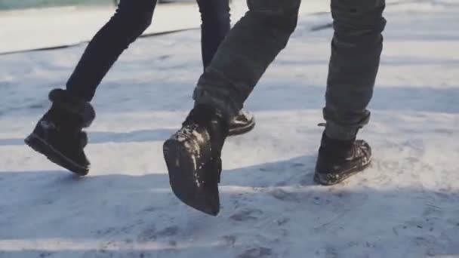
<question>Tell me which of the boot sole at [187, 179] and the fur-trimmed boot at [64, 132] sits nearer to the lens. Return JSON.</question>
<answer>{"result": "boot sole"}</answer>
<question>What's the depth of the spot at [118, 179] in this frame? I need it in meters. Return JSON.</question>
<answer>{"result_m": 2.58}</answer>
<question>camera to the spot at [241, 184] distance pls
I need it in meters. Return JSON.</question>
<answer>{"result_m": 2.48}</answer>
